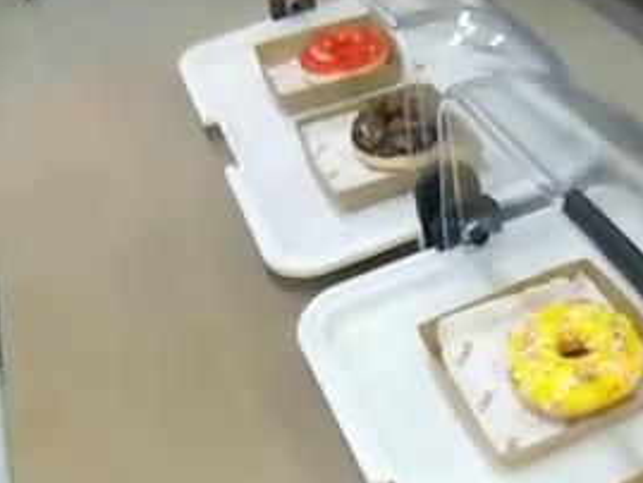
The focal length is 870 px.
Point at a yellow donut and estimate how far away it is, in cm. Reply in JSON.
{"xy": [577, 355], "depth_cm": 59.7}
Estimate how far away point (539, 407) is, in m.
0.568
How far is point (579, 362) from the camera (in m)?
0.568
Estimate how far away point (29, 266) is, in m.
0.776
